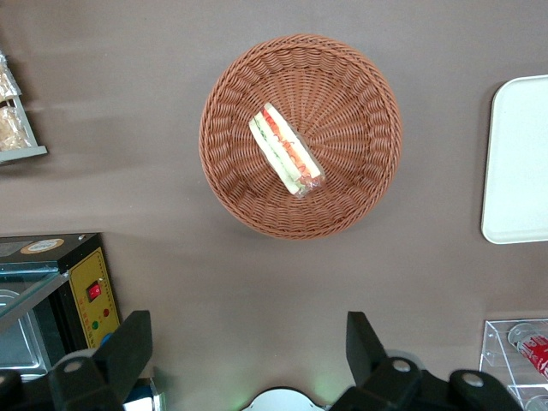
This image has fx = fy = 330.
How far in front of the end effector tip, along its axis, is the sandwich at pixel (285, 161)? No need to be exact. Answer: Approximately 29 centimeters
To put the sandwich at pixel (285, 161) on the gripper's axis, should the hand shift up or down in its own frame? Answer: Up
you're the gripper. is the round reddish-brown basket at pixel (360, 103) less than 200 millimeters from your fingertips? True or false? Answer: False
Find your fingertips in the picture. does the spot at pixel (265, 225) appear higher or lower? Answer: Higher
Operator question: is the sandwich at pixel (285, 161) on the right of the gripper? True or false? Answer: True
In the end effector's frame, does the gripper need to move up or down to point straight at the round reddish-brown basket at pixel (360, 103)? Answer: Up
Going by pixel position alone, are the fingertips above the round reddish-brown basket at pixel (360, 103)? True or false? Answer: False
